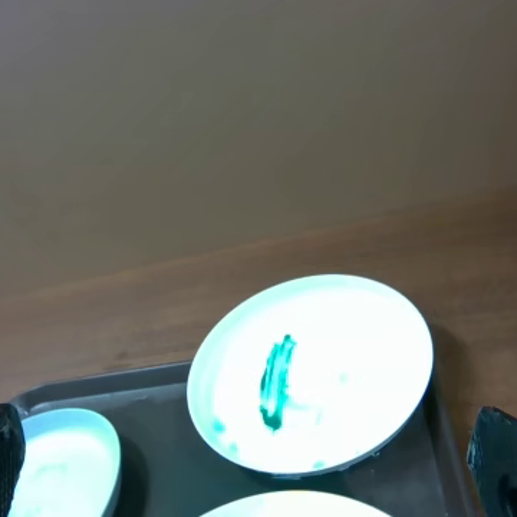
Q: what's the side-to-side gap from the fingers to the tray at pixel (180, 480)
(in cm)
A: 4.8 to the left
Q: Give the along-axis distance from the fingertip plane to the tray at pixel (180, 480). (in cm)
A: 15.9
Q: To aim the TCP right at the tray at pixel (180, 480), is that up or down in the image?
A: down
